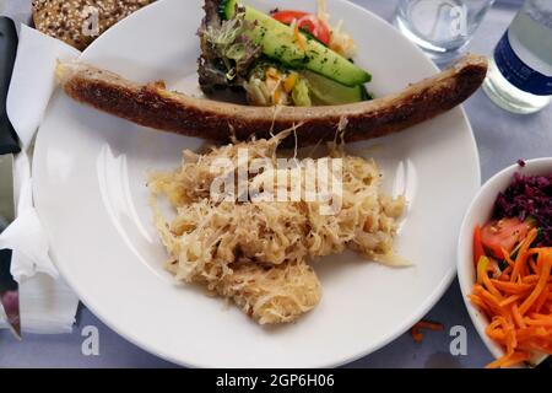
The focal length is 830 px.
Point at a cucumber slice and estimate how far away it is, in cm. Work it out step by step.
Position in the image: (331, 90)
Edges: (301, 74), (364, 98)
Size in the image = sqrt((364 - 301)^2 + (98 - 74)^2) = 67 px
Physical size: about 4.4 cm
Distance = focal length * physical size / size in the image = 830 * 4.4 / 67 = 54.5 cm
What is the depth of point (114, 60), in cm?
52.0
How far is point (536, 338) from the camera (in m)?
0.434
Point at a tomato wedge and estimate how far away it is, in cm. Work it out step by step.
Position in the image: (306, 23)
Edges: (272, 12), (330, 35)
Size in the image = sqrt((330 - 272)^2 + (35 - 12)^2) = 62 px
Physical size: about 4.0 cm
Distance = focal length * physical size / size in the image = 830 * 4.0 / 62 = 53.5 cm
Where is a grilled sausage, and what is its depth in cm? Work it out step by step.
Position in the image: (271, 120)
Edges: (65, 91), (470, 95)
Size in the image = sqrt((470 - 65)^2 + (95 - 91)^2) = 405 px
Physical size: about 24.5 cm
Distance = focal length * physical size / size in the image = 830 * 24.5 / 405 = 50.2 cm
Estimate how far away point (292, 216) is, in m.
0.483
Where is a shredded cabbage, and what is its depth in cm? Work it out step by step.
Position in the image: (269, 231)
Edges: (158, 231), (396, 226)
Size in the image = sqrt((396 - 158)^2 + (231 - 226)^2) = 238 px
Physical size: about 13.9 cm
Distance = focal length * physical size / size in the image = 830 * 13.9 / 238 = 48.5 cm
